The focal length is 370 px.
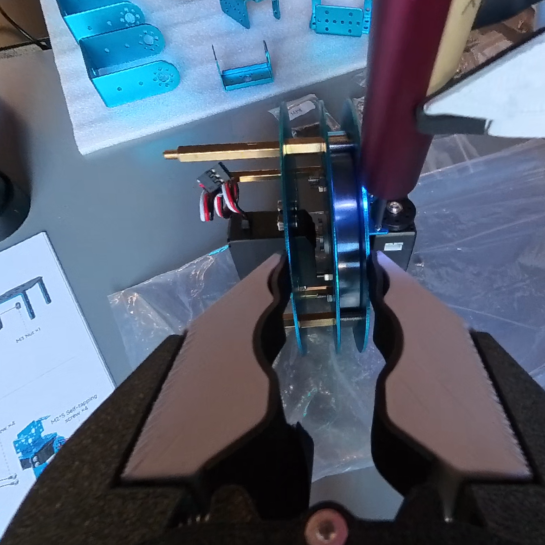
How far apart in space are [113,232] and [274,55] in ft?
0.702

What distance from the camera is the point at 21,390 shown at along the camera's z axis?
23.8 cm

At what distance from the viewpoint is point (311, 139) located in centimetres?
13.9

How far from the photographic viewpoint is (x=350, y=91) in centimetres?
32.2

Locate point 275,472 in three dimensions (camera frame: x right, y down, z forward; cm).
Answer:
(0.4, 10.1, 18.6)

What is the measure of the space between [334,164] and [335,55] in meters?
0.267

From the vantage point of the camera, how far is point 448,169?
26.8cm

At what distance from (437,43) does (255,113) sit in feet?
0.895

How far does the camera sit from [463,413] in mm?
66

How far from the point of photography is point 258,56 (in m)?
0.354

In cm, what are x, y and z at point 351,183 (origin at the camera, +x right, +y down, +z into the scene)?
(2.9, -3.1, 12.9)

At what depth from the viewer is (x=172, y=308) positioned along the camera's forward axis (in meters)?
0.249

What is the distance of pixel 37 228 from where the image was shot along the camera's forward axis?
0.295 metres

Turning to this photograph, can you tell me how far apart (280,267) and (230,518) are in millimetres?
77

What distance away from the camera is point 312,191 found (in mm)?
142

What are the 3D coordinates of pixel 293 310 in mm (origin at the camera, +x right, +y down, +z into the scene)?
(10, 15, 148)
